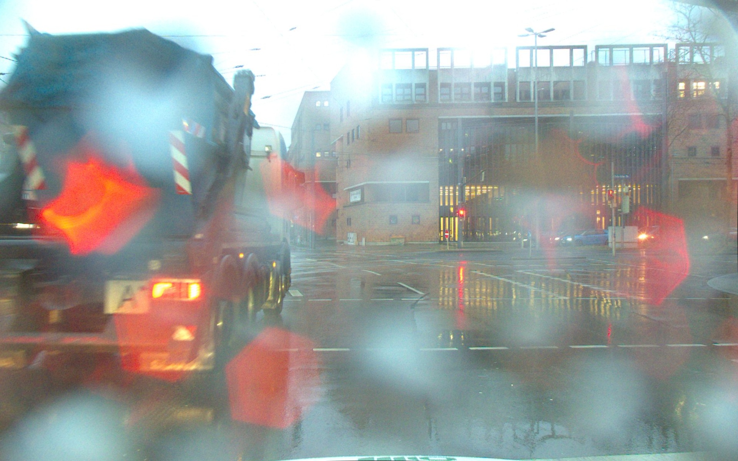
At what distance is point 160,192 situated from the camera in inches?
239

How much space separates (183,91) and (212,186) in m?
0.91

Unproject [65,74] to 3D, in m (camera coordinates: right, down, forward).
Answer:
(-2.82, -1.32, 5.65)

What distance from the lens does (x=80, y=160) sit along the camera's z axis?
19.6 feet

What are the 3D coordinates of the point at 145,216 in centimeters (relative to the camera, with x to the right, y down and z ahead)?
(-230, -10, 620)

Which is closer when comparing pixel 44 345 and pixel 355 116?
pixel 44 345

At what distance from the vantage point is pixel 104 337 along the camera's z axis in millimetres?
5189

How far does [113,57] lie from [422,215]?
61.4 m

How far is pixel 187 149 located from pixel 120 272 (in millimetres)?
1353

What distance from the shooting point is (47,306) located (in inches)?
204

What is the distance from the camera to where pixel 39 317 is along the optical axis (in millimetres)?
5378

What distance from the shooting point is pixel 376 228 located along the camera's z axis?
66.8 m

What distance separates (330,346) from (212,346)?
3028 mm

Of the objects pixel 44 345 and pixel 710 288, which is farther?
pixel 710 288

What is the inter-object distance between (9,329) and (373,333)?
5.07 m

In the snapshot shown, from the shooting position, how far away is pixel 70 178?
6.10m

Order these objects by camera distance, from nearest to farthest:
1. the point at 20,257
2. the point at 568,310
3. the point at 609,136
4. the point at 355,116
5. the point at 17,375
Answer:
the point at 17,375 < the point at 20,257 < the point at 568,310 < the point at 609,136 < the point at 355,116

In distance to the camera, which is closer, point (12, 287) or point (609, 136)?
point (12, 287)

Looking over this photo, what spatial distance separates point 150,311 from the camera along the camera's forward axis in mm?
5262

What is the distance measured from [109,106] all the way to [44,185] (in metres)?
1.09

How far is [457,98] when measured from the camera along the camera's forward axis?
219ft

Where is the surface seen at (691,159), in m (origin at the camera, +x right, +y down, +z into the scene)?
(33.36, -6.77, 65.38)

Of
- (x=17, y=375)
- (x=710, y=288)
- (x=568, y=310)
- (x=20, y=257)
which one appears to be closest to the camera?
(x=17, y=375)
